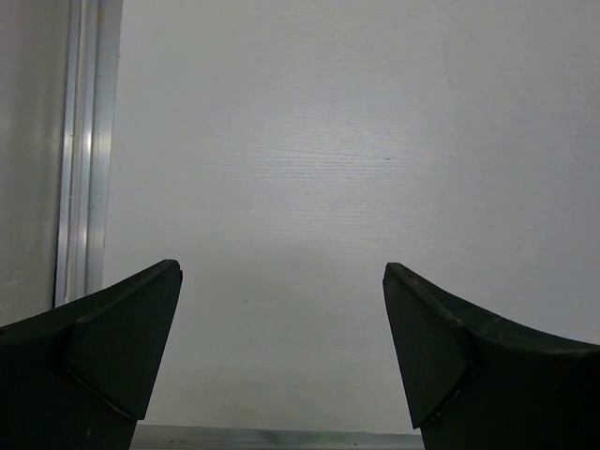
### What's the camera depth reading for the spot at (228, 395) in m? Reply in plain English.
I'd estimate 0.385 m.

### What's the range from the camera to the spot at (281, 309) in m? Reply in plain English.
Around 0.390 m.

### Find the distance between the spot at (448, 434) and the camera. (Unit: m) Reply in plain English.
About 0.087 m from the camera.

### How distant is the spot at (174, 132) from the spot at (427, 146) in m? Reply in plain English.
Around 0.276 m.

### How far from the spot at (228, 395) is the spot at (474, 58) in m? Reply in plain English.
Straight line: 0.457 m.

